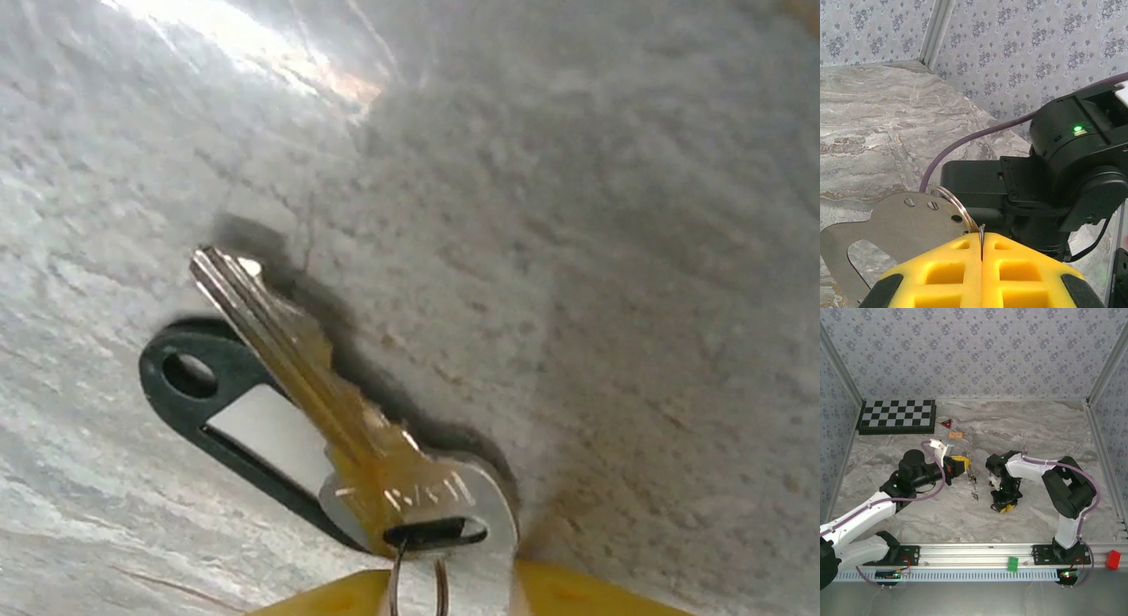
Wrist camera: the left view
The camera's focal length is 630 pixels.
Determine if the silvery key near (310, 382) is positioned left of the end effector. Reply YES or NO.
YES
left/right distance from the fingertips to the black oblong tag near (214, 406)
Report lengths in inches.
Close to 1.2 inches to the left.
